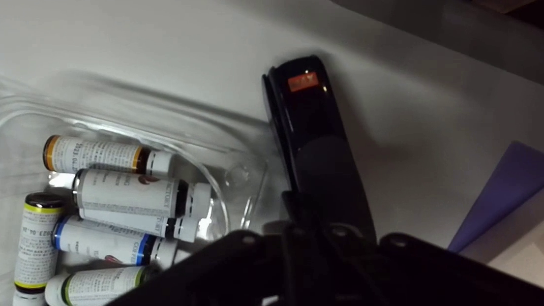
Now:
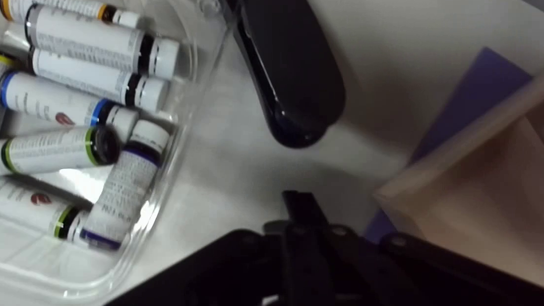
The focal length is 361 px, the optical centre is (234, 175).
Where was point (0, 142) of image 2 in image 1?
[59, 282]
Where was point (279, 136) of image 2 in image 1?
hidden
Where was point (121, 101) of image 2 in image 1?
[161, 235]
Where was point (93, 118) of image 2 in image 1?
[138, 254]
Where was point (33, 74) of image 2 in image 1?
[80, 218]
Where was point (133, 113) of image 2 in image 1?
[173, 247]
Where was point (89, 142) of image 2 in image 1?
hidden
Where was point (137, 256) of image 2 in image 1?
out of view
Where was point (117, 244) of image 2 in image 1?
out of view
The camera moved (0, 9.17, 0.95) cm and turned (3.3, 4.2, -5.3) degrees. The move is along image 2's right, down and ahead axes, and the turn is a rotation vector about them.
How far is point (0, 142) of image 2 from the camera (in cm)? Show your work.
Same point in image 1: (59, 282)
Lens distortion: small
With the camera's turn undone = (59, 282) rotated by (-3.3, -4.2, 5.3) degrees = (11, 291)
Parallax in y = 291 - 142 = 149 px
Pixels from centre = 291 - 175 = 116 px
Depth = (focal length * move down - pixels from centre * move ahead) / parallax = (361 * 9.17 - 116 * 0.95) / 149 = (3310.37 - 110.2) / 149 = 3200.17 / 149 = 21.5 cm
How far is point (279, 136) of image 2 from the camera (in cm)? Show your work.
Same point in image 1: hidden, so can't triangulate
Estimated depth: about 20.1 cm
